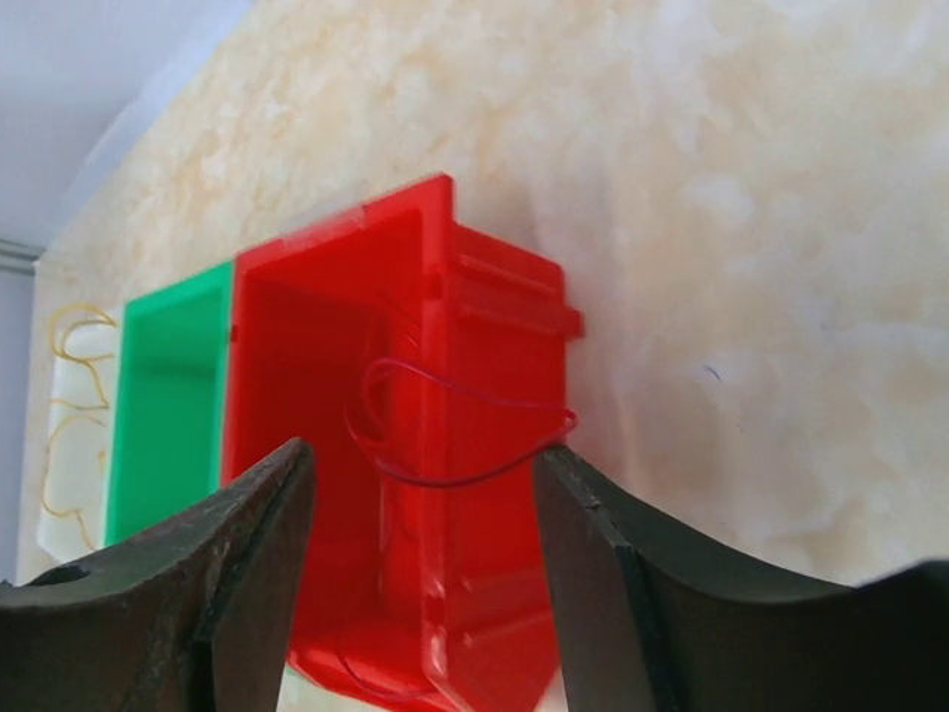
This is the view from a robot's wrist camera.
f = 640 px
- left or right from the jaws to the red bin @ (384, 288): left
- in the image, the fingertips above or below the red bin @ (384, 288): below
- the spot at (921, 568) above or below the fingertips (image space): below
